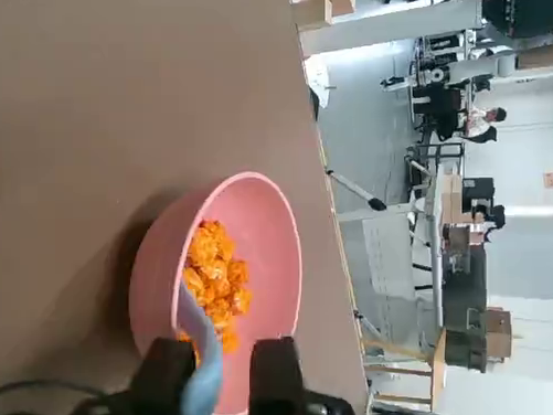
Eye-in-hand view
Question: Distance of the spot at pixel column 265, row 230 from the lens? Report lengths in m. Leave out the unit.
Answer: 0.29

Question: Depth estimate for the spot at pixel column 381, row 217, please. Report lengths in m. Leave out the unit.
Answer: 2.41

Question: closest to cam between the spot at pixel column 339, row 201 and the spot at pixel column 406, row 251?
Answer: spot at pixel column 406, row 251

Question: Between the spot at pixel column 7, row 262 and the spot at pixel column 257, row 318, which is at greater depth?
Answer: spot at pixel column 257, row 318

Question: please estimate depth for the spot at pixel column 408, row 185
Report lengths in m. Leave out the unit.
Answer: 6.38

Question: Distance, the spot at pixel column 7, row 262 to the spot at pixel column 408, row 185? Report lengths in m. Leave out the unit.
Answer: 6.55

